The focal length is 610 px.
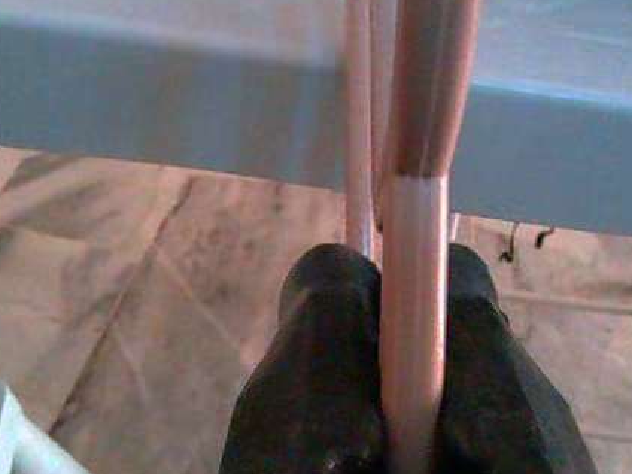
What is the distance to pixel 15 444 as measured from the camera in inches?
24.04

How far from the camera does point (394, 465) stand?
6.1 cm

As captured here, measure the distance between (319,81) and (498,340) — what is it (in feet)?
0.35

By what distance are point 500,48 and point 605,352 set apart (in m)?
0.98

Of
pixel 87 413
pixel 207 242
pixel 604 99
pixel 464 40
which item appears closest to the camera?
pixel 464 40

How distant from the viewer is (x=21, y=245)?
114.9cm

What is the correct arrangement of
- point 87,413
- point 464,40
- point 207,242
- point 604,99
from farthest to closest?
point 207,242 > point 87,413 > point 604,99 > point 464,40

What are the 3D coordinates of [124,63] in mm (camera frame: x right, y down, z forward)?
(-52, -47, 167)

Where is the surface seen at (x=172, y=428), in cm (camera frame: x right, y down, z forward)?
(-21.0, 28.0, 88.7)

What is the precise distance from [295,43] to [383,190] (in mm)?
106

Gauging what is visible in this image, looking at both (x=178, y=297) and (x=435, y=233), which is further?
(x=178, y=297)

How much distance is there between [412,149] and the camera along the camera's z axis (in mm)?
62

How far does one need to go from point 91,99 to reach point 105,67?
11mm

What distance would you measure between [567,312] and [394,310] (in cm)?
110.8

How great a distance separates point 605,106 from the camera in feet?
0.51

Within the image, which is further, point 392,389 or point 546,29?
point 546,29

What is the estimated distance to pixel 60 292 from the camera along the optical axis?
106.8 centimetres

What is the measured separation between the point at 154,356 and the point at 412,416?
0.97 metres

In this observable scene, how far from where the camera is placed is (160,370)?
95.8cm

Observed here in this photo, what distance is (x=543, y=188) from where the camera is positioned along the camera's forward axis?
6.75 inches

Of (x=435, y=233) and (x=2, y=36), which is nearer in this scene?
(x=435, y=233)

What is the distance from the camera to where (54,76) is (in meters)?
0.17

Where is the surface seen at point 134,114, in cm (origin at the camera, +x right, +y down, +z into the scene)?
(-5.2, -3.5, 17.5)
